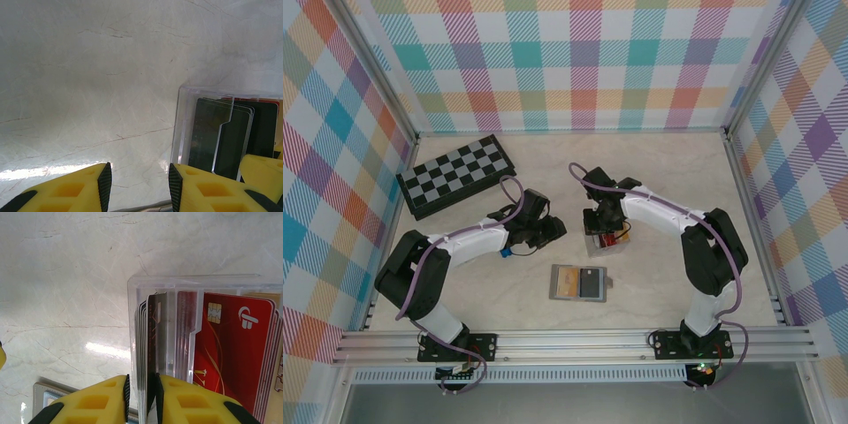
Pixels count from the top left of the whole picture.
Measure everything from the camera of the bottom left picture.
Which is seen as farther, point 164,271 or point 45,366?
point 45,366

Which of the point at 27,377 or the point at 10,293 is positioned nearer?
the point at 10,293

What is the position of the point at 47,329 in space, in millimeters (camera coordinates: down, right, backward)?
(11, -92, -172)

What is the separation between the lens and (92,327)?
16.1 centimetres

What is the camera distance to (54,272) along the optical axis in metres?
0.15

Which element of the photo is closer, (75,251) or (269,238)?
(269,238)

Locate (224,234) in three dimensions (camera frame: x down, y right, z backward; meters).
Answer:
(-0.058, 0.059, -0.119)

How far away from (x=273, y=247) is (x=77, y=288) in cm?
15.0

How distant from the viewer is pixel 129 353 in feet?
0.53

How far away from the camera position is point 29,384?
7.80 inches

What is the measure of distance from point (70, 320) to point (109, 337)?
0.04 meters

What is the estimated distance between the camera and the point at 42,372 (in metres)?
0.19

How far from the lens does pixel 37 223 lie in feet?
0.47

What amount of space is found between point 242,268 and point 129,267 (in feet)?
0.27

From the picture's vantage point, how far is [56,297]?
160 mm

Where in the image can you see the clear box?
(190, 280)

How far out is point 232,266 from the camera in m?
0.12

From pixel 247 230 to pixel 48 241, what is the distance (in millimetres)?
153
